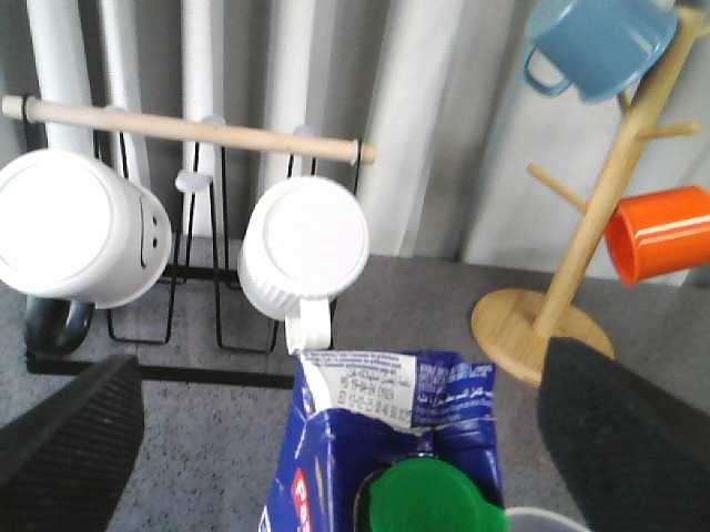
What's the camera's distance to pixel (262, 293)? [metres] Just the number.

0.357

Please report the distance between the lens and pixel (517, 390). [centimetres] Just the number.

45.3

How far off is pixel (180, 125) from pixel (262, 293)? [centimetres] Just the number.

12.8

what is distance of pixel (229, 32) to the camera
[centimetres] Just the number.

47.4

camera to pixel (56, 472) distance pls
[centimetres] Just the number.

7.2

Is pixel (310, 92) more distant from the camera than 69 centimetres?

Nope

